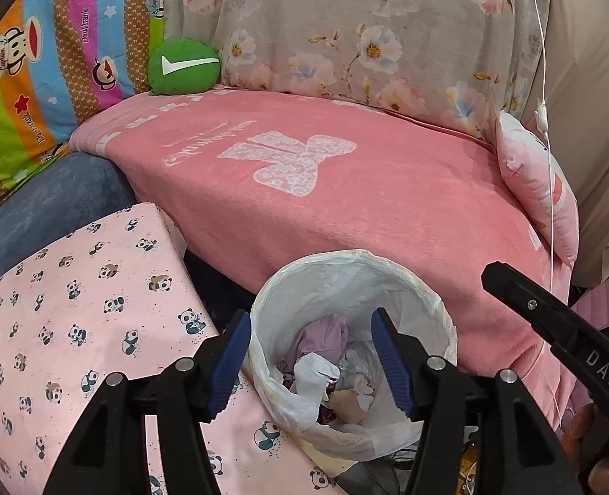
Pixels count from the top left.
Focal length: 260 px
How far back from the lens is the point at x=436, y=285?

32.1 cm

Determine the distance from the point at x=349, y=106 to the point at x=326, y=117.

18.5 cm

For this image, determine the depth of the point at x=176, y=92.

88.9 cm

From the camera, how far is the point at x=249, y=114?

67.5 cm

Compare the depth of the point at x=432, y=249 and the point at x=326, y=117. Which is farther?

the point at x=326, y=117

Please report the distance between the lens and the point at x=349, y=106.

79.9 cm

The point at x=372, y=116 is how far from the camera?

74.0 cm

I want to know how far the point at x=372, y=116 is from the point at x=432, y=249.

58.6 cm

